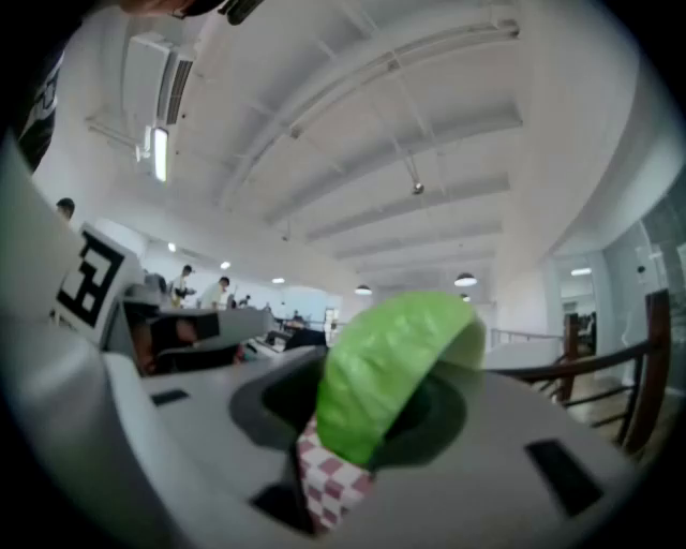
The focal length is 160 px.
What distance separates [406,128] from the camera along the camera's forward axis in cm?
167.9

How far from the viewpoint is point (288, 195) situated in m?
3.123

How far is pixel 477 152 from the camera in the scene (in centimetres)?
171.6

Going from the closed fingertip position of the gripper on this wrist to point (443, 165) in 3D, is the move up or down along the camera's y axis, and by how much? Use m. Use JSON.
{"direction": "up", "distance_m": 1.753}

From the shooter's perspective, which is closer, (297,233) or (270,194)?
(270,194)

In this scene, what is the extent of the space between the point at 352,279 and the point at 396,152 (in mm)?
4651

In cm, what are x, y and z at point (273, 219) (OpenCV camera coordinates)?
(-188.1, -132.8, 390.4)

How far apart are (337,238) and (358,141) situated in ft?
9.605

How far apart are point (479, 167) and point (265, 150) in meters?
3.350

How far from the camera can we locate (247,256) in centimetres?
383.6

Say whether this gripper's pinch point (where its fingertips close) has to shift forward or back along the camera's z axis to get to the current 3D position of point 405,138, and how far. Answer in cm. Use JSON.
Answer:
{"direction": "forward", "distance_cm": 173.3}

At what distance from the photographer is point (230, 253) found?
11.736 ft

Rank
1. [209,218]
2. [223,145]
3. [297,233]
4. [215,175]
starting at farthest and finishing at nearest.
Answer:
[297,233]
[209,218]
[215,175]
[223,145]

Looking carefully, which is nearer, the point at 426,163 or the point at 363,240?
the point at 426,163

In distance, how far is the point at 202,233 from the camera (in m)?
3.069

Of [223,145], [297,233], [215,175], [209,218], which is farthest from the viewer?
[297,233]

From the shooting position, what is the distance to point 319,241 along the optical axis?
482.4 centimetres

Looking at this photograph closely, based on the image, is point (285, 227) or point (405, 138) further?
point (285, 227)

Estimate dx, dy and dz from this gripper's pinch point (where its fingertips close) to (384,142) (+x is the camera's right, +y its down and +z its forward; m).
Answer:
(0.557, -1.909, 1.846)

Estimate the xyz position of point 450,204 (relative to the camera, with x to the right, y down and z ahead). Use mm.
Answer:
(2162, -1367, 2878)

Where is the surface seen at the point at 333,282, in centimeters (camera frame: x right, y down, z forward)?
(-43.3, 43.2, 565.6)

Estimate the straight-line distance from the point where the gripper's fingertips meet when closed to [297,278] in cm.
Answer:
494.6

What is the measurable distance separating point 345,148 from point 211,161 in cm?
236.9

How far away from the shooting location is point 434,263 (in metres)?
4.936

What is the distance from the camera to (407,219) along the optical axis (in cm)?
359.7

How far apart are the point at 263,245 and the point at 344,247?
8.208 feet

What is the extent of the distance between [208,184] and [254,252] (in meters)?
1.969
